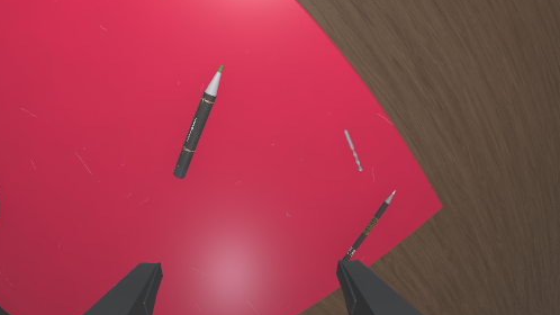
How far away from the fingertips is the marker at [197, 127], in mm? Number only. Answer: 255
remaining TCP advance to the pen at [368, 228], in mm? Number only. Answer: 260
The pen at [368, 228], left of the hand or right of it? Answer: right
My fingers need to get to the surface at [37, 9]. Left or right, up or down, forward or back, by how much each, in mm? Answer: 257 left, 156 up and 261 forward
Sideways, where's the drill bit at [352, 149] compared to the fingertips, in mm? Answer: 125 right
